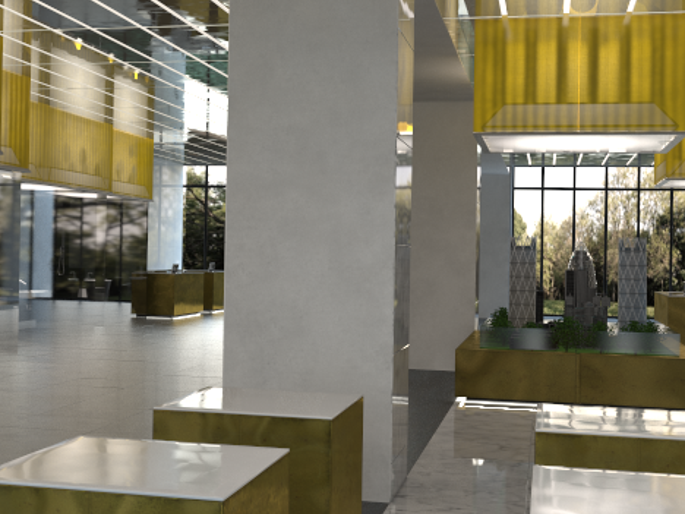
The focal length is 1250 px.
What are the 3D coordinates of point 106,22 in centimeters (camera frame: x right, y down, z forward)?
(-378, -376, 1966)

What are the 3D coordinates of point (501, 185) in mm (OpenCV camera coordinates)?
(5795, -2684, 47447)

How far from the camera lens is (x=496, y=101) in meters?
19.3

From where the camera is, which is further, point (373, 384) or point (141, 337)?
point (141, 337)

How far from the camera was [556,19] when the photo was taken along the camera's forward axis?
755 inches

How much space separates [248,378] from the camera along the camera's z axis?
11839 millimetres

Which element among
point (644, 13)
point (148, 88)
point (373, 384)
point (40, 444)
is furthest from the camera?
point (148, 88)

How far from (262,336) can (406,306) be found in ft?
5.36

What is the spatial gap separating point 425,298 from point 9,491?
19835mm

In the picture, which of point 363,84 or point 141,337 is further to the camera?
point 141,337

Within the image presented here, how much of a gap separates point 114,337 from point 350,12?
2129 centimetres

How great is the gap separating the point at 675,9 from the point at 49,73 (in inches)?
506

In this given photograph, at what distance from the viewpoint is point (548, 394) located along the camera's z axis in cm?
1954

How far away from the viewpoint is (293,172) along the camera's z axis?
1178cm

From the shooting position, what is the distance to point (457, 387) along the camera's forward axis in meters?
19.7

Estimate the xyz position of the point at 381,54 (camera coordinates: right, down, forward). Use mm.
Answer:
(345, -1872, 11650)

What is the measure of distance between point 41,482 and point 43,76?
2127 cm

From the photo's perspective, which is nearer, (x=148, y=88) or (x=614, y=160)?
(x=148, y=88)

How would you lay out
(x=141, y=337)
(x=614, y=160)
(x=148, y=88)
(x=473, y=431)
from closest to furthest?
(x=473, y=431), (x=148, y=88), (x=141, y=337), (x=614, y=160)

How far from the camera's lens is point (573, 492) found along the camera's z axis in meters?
6.17

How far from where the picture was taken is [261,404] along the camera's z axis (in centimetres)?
915

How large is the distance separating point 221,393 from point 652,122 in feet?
36.4

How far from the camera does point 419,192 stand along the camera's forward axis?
83.4 feet
